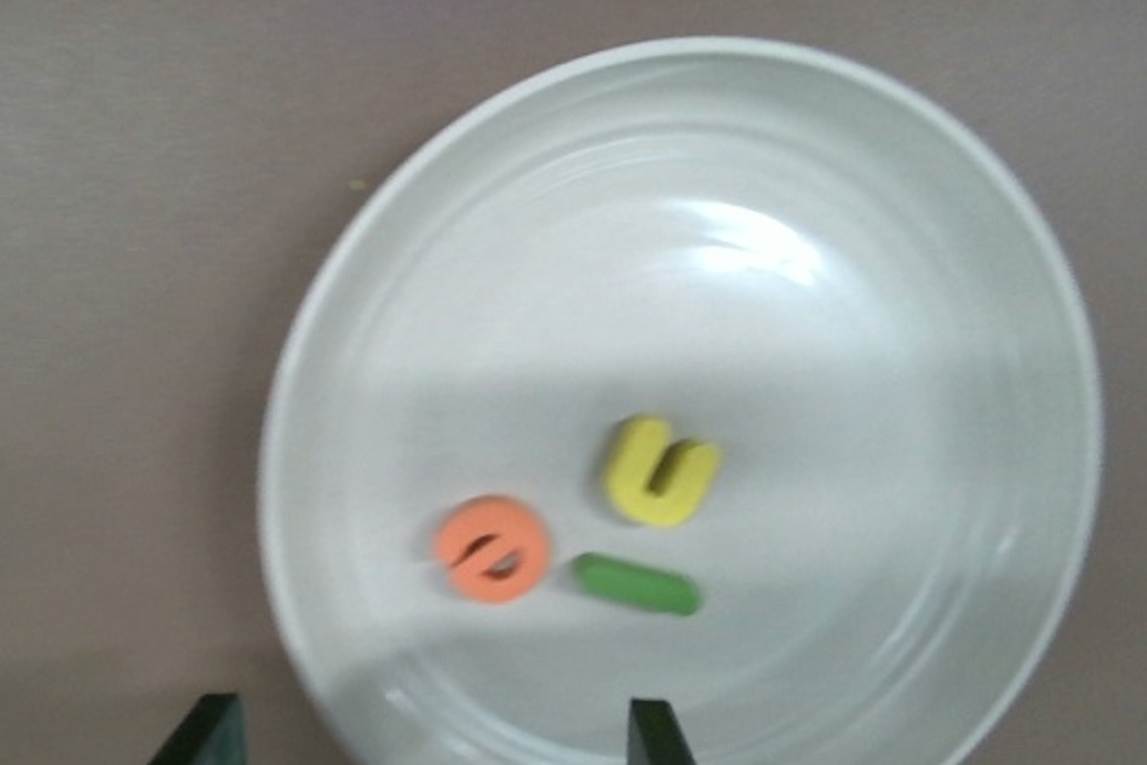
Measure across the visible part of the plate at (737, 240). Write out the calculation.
True size ≈ 19.7 cm
Opposite edges: (261, 537), (1097, 377)
Size in pixels = √((1097 - 261)² + (537 - 377)²) = 851 px
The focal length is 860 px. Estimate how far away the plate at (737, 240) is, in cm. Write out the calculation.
Depth = focal length × true size / size in pixels = 860 × 19.7 / 851 = 19.9 cm
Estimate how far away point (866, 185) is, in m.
0.202
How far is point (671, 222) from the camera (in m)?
0.204
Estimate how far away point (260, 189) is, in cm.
19.5
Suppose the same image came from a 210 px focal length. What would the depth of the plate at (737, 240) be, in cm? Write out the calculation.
Depth = focal length × true size / size in pixels = 210 × 19.7 / 851 = 4.9 cm
